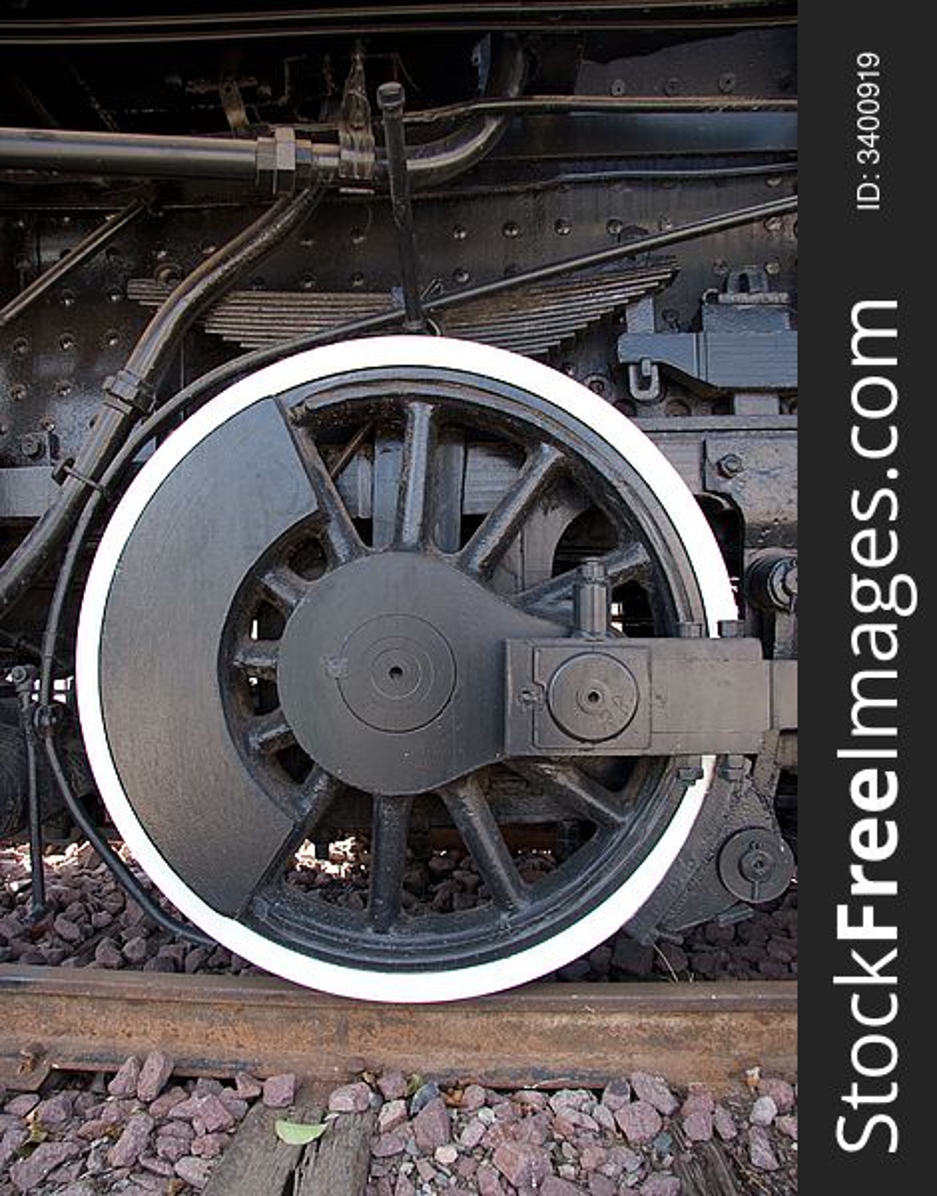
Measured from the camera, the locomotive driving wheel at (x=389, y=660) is 2.25 meters away.
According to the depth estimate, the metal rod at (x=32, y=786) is 2.52 meters from the camera.
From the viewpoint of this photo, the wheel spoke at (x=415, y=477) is 2.37 meters away.
